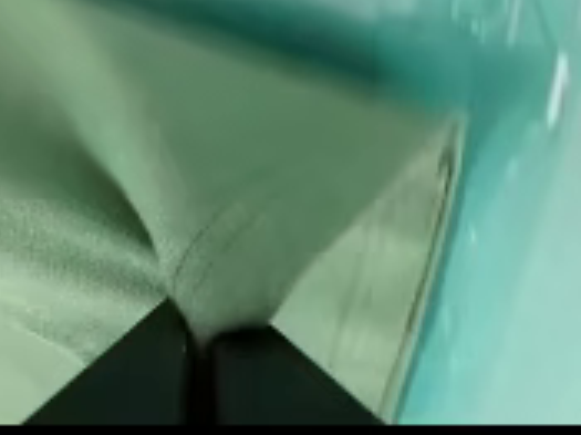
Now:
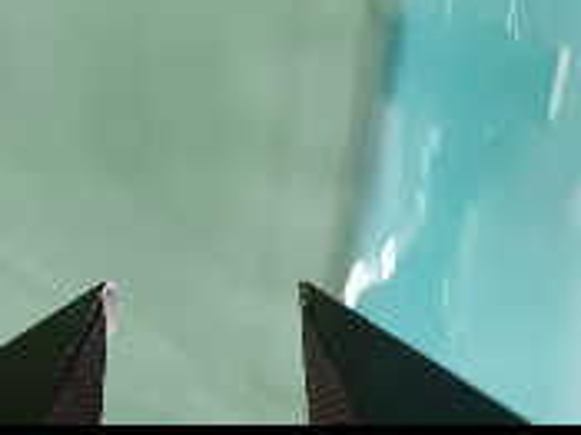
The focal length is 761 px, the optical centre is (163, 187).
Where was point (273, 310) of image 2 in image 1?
out of view
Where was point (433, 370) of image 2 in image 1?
on the gripper
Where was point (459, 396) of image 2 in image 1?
on the gripper
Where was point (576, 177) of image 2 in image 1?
out of view
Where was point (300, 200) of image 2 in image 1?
out of view
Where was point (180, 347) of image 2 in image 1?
out of view
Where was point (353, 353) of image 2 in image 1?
on the gripper
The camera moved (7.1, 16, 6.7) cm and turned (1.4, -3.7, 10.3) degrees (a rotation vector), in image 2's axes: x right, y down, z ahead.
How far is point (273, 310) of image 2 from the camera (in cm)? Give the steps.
In image 1: out of view, so can't triangulate
Depth by eye ≈ 32.0 cm
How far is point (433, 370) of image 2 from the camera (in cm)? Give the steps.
In image 1: it moves with the camera, so can't triangulate
Depth by eye ≈ 11.9 cm
